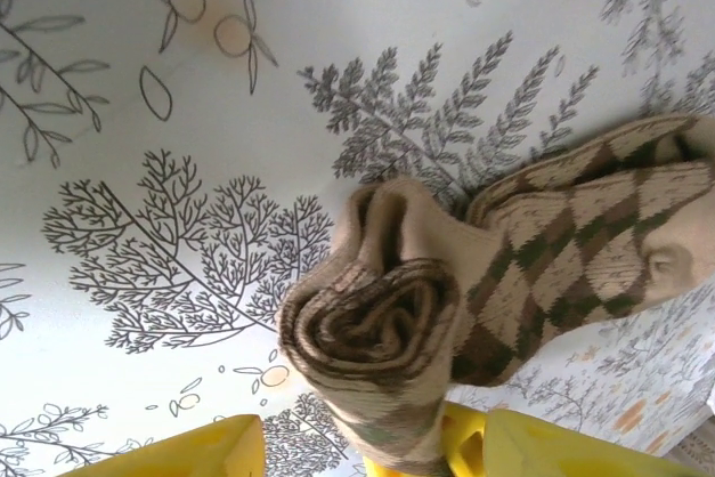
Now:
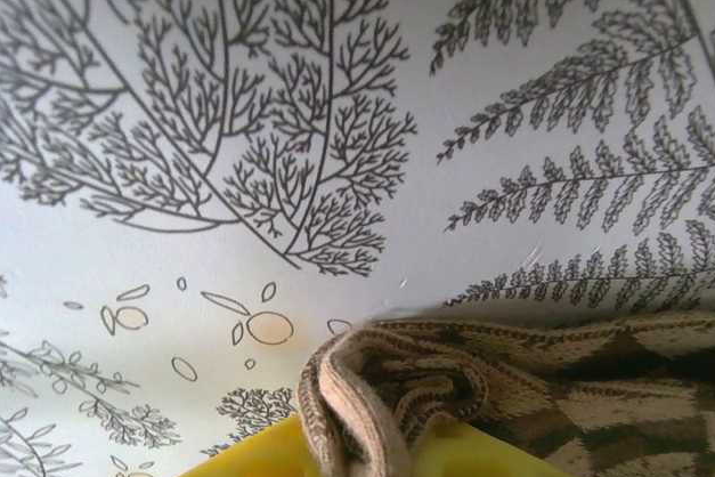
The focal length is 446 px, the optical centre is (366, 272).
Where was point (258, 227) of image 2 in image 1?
[265, 322]
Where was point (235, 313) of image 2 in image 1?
[253, 374]
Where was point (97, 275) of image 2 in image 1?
[169, 382]
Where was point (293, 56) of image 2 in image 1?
[279, 240]
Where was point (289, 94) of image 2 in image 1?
[278, 256]
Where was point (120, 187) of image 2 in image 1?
[187, 328]
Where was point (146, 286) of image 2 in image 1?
[199, 378]
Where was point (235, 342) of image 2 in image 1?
[254, 392]
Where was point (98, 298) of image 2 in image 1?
[168, 396]
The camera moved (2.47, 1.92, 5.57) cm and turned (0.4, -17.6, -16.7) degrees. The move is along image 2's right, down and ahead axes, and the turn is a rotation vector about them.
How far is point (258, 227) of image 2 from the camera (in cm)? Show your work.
Match in image 1: (265, 322)
Lens distortion: small
With the camera's turn undone = (265, 322) rotated by (-0.4, 17.6, 16.7) degrees = (392, 313)
Shift in x = 392 - 258 = 134 px
Pixels from centre = 392 - 366 = 26 px
Depth = (focal length * move right - pixels from centre * move ahead) / shift = (446 * 2.47 - 26 * 5.57) / 134 = (1101.62 - 144.82) / 134 = 956.8 / 134 = 7.1 cm
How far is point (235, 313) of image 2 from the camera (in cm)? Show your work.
Match in image 1: (253, 374)
Lens distortion: small
With the camera's turn undone = (253, 374) rotated by (-0.4, 17.6, 16.7) degrees = (367, 357)
Shift in x = 367 - 235 = 132 px
Pixels from centre = 367 - 366 = 1 px
Depth = (focal length * move right - pixels from centre * move ahead) / shift = (446 * 2.47 - 1 * 5.57) / 132 = (1101.62 - 5.57) / 132 = 1096.05 / 132 = 8.3 cm
